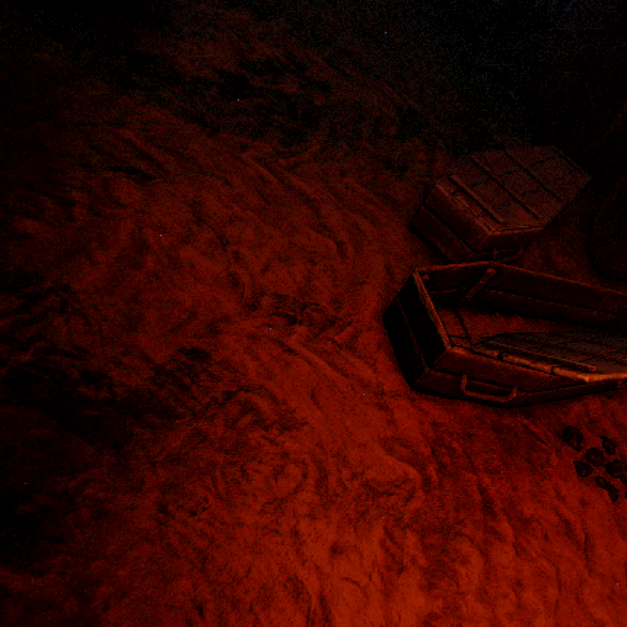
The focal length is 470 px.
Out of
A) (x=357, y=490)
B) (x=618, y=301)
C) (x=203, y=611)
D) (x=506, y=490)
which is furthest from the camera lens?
(x=618, y=301)

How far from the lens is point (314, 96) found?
150 inches

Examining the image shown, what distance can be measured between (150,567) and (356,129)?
3.37m

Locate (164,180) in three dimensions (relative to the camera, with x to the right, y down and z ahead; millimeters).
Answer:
(-776, -680, 2585)

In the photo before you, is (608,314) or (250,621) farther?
(608,314)

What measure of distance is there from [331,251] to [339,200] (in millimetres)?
553

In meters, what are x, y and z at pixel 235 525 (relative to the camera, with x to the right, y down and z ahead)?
(-0.27, 0.73, 1.54)

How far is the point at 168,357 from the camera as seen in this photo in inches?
74.2

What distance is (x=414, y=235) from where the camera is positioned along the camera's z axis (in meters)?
3.19

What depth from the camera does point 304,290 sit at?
2451 mm

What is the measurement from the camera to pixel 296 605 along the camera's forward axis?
1.44m

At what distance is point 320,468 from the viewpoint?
5.93ft

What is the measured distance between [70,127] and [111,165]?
30cm

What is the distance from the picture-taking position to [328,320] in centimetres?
238

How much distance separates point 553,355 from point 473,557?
92 centimetres

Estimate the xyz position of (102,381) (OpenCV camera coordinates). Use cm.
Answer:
(-77, 26, 173)

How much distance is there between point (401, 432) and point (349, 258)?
113 centimetres

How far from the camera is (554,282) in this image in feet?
9.17

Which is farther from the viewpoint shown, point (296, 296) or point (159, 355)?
point (296, 296)

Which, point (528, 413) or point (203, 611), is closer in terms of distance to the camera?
point (203, 611)

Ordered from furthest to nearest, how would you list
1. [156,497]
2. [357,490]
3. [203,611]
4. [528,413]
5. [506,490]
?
[528,413] → [506,490] → [357,490] → [156,497] → [203,611]

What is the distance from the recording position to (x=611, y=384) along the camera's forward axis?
272 centimetres

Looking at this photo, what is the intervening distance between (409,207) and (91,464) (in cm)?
266
